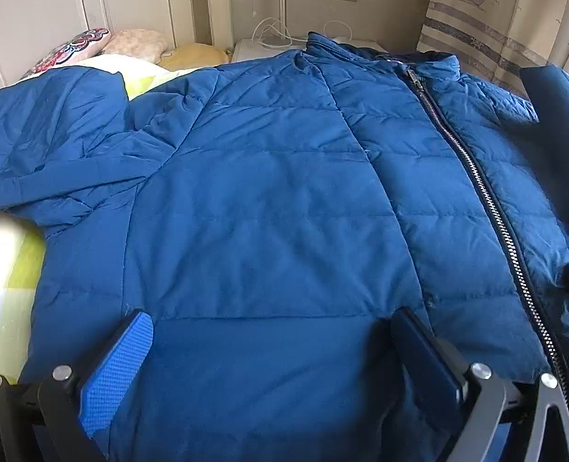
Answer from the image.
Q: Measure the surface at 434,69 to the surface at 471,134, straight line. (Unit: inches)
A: 4.3 in
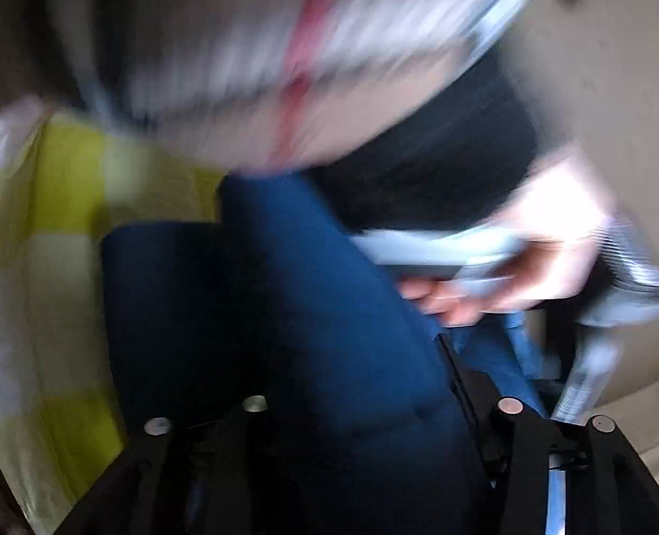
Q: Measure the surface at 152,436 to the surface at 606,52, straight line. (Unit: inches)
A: 73.6 in
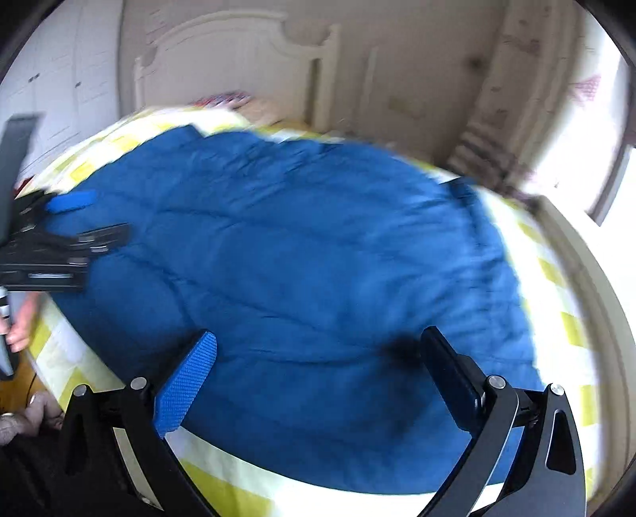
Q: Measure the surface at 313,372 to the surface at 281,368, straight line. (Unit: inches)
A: 0.6 in
